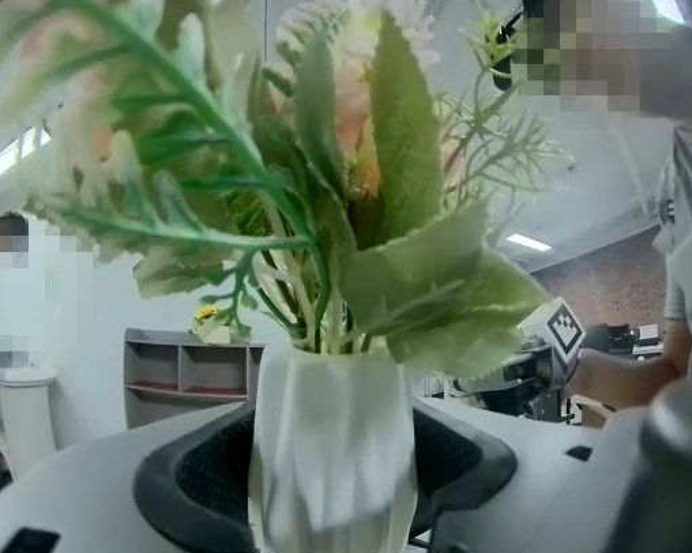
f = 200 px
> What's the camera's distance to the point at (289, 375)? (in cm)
7.5 centimeters from the camera.
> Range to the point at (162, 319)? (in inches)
Looks like 30.4 inches.
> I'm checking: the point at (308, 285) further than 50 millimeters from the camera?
Yes.
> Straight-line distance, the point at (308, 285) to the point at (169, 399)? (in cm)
My estimate is 112.4 centimeters.
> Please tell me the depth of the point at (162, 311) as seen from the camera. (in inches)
Its depth is about 30.8 inches.
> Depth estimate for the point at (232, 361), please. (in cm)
That's 80.0 centimeters.
